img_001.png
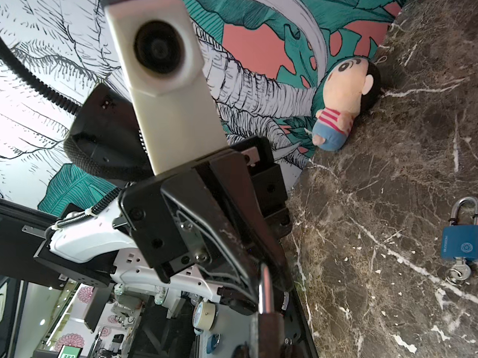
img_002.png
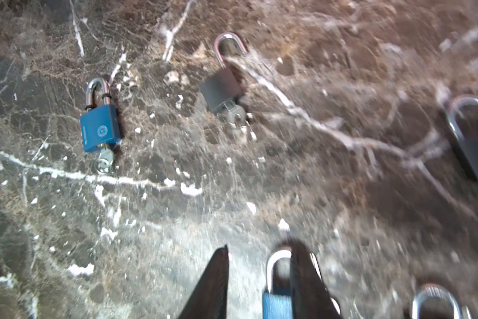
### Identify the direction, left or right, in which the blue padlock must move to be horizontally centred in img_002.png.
right

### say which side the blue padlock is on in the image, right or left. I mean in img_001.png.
right

